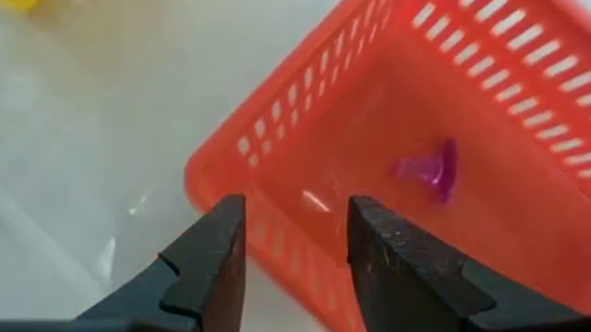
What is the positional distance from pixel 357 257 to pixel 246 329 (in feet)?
0.31

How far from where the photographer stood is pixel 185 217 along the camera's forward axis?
7.05 inches

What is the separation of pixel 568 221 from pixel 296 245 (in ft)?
0.35

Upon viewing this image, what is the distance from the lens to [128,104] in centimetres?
18.0

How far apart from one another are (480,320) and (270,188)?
12.3cm

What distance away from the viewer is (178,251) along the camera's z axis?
0.08 m

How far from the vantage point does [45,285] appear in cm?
17.1

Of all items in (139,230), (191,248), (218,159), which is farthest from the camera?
(139,230)

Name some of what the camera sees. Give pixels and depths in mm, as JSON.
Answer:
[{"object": "orange basket", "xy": [502, 159], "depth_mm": 189}]

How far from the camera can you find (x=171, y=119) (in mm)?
181

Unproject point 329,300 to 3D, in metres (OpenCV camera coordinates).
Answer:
(0.009, 0.037, 0.135)

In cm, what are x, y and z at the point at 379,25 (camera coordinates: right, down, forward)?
(3.0, -5.1, 17.4)

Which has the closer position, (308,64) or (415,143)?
(308,64)

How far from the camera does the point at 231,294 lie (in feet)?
0.26

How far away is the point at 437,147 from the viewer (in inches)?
7.38

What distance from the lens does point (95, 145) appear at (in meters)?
0.18

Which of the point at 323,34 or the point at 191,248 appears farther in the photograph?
the point at 323,34

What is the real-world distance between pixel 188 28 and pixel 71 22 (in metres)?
0.04
